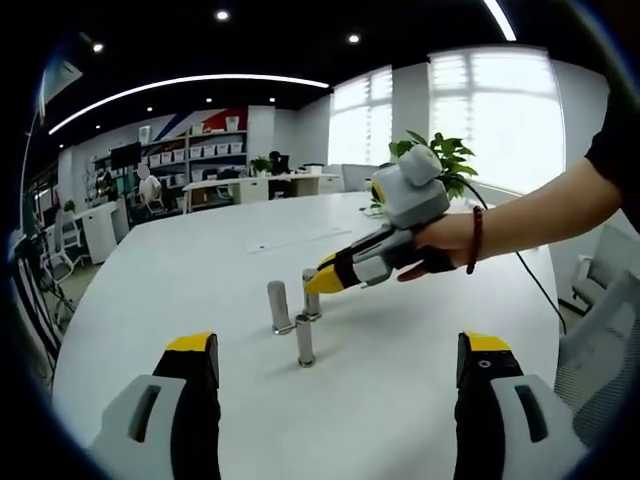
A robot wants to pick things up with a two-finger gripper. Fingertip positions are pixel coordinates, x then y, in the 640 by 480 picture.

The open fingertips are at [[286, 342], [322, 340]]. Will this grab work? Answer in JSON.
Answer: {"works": true}

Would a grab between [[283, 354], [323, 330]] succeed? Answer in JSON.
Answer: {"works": true}

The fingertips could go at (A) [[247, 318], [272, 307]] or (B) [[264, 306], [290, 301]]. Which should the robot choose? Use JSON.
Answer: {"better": "B", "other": "finger_hits_object"}

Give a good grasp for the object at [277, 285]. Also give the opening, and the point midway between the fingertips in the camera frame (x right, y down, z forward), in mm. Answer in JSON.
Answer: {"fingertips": [[262, 302], [295, 310]], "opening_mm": 43, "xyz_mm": [-62, 72, 229]}

